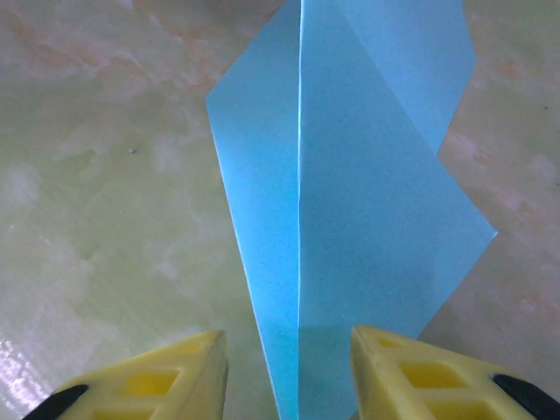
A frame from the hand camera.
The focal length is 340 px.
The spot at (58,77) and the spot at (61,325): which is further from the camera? The spot at (58,77).
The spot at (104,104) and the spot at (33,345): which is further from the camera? The spot at (104,104).
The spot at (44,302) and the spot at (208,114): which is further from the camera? The spot at (208,114).
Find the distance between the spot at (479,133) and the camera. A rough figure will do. 16 cm.
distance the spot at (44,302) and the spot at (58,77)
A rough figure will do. 9 cm.
